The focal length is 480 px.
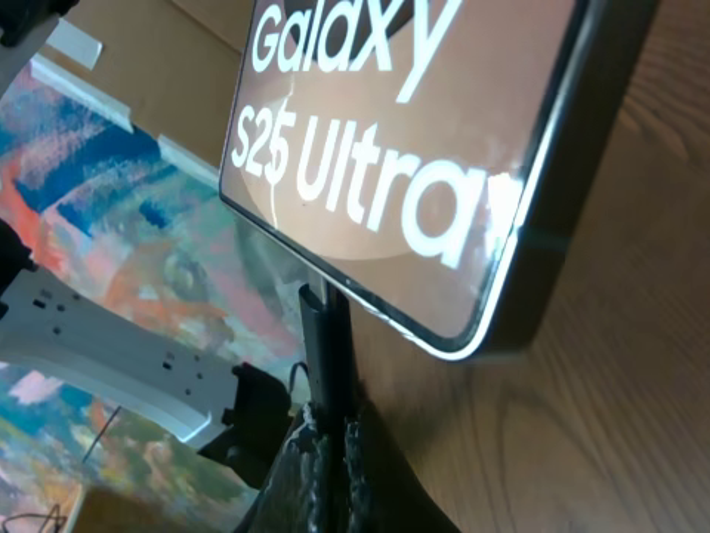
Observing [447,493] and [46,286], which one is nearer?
[46,286]

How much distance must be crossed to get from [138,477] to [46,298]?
4.169 feet

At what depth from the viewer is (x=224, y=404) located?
1.325 feet

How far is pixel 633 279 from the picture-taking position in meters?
0.364

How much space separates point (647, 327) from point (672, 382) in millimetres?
42

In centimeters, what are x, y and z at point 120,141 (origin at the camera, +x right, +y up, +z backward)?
(-42.5, 22.7, -83.8)

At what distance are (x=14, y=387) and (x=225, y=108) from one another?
0.910 m

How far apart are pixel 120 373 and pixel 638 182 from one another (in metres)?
0.440

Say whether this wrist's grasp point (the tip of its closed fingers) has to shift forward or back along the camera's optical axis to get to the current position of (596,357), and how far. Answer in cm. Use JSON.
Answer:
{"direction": "forward", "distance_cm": 25.9}

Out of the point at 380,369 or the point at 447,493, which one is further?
the point at 380,369

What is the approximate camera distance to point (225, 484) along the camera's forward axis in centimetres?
143.7

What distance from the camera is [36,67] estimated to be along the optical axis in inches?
29.33

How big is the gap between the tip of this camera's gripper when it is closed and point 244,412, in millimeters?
347

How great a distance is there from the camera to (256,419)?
16.64 inches

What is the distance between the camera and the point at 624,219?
0.395 metres

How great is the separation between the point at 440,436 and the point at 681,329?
0.207m

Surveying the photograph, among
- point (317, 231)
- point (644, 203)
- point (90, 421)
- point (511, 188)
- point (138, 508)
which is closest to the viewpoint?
point (511, 188)

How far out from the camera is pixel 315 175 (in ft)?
0.220

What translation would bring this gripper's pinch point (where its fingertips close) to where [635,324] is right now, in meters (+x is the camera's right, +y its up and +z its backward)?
(0.201, -0.006, -0.250)

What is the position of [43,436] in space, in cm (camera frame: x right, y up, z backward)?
(-85.4, -46.5, -125.5)

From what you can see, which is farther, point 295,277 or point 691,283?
point 295,277

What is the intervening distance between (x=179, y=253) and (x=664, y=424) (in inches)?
35.07

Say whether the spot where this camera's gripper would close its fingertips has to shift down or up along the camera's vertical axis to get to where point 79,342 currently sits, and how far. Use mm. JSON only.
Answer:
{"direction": "down", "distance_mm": 23}

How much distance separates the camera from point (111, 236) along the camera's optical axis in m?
0.942

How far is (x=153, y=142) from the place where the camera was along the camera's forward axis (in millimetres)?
848

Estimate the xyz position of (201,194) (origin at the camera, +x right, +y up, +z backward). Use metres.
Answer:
(-0.299, 0.140, -0.916)

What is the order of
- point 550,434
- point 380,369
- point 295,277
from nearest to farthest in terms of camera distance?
point 550,434 < point 380,369 < point 295,277
